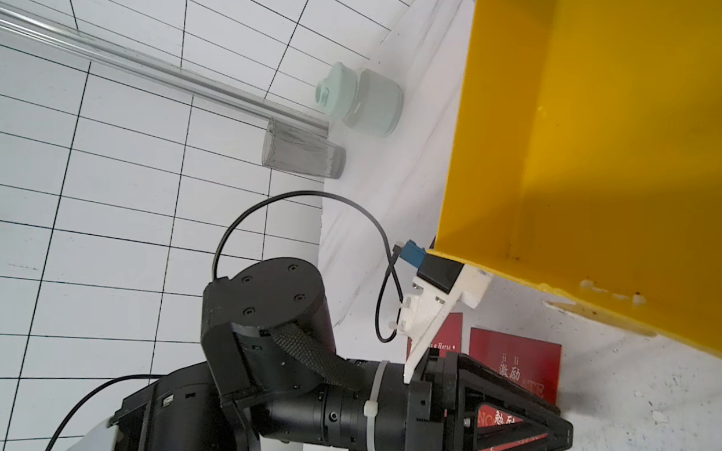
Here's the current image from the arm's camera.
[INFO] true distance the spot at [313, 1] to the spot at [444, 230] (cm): 57
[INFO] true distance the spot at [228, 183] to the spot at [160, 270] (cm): 21
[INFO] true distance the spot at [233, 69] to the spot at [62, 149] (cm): 32
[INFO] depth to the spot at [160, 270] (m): 0.79
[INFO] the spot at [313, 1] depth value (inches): 26
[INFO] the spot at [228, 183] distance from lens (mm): 885
